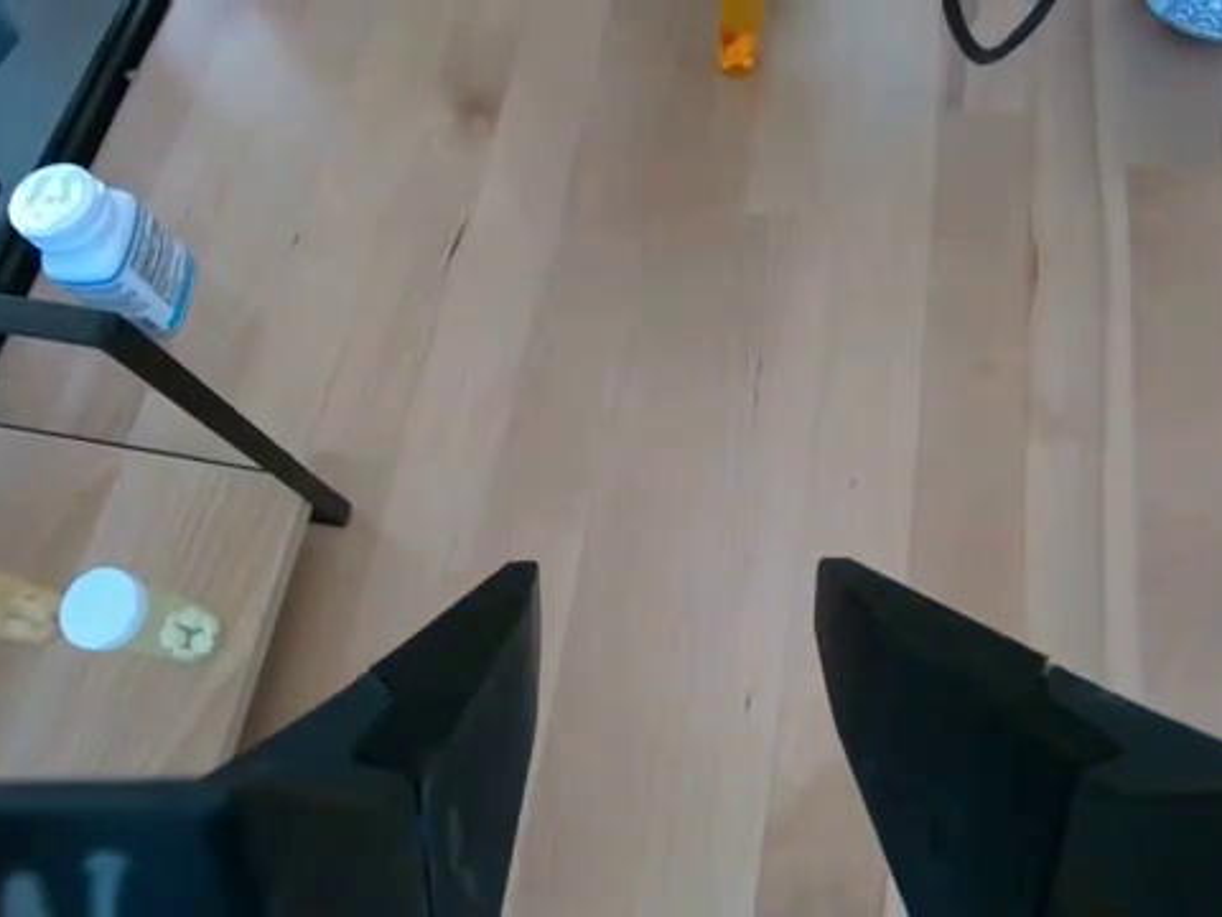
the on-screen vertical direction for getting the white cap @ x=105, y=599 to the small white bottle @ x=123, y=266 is up
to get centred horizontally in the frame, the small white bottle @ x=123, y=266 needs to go right.
